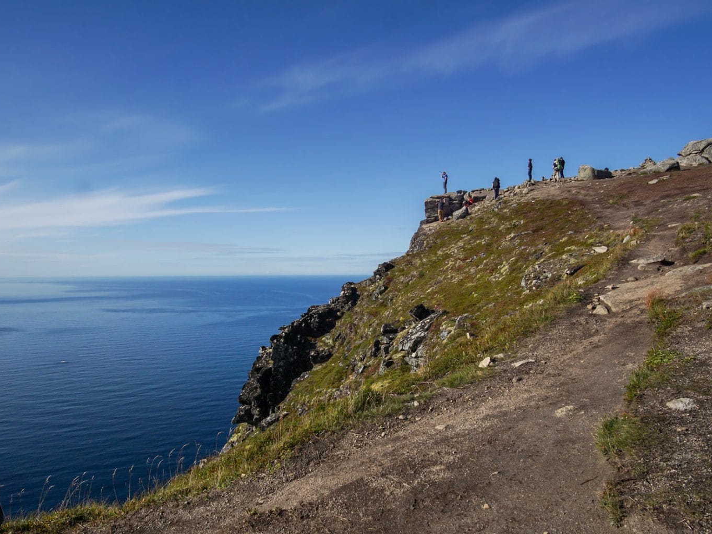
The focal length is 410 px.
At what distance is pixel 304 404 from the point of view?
39.4m

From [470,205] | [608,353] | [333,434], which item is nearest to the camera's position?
[333,434]

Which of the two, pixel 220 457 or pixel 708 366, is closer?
pixel 708 366

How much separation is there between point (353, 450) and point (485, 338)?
10194 mm

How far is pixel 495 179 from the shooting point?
65179 mm

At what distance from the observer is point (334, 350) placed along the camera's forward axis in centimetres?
5459

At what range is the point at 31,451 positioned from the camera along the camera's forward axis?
69707 mm

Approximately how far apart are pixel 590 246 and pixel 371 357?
19.9 meters

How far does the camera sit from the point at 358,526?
306 inches

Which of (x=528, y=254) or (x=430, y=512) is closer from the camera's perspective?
(x=430, y=512)

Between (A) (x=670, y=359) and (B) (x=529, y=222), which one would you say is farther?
(B) (x=529, y=222)

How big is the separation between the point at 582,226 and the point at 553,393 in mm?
32516

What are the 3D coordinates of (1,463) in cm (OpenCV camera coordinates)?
(-5717, 3168, 6504)

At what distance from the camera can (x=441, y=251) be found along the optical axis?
57696mm

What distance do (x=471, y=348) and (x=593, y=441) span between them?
9.50 m

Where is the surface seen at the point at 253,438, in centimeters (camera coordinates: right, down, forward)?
(-372, 621, 1490)

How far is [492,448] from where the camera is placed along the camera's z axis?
9944mm

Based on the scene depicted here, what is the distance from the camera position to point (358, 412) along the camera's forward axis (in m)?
13.3

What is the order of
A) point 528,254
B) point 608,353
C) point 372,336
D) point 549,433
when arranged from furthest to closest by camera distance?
point 372,336
point 528,254
point 608,353
point 549,433

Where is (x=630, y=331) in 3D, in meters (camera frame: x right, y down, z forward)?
(10.13, 2.41, 15.68)

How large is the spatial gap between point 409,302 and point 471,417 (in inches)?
1389

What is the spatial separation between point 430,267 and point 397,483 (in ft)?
153

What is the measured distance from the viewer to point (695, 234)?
79.1 ft
